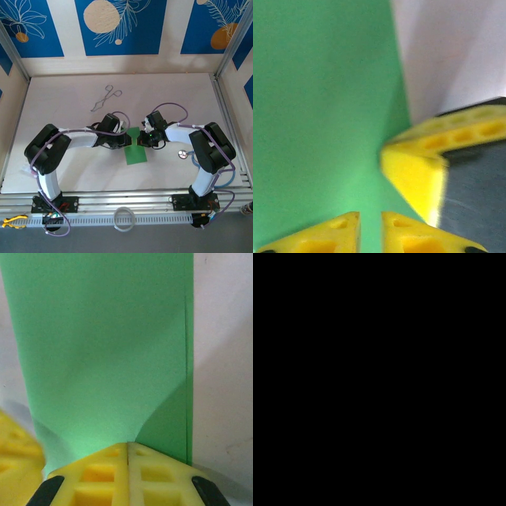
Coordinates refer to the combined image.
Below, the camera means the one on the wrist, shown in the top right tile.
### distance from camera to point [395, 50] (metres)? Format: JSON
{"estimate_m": 0.122}

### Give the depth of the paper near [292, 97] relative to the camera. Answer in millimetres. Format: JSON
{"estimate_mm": 86}

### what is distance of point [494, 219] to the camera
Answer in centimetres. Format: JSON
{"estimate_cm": 9.7}

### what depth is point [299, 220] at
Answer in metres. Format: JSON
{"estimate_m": 0.096}

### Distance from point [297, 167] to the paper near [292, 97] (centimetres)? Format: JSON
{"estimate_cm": 2.7}

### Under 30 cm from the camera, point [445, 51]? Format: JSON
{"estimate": true}

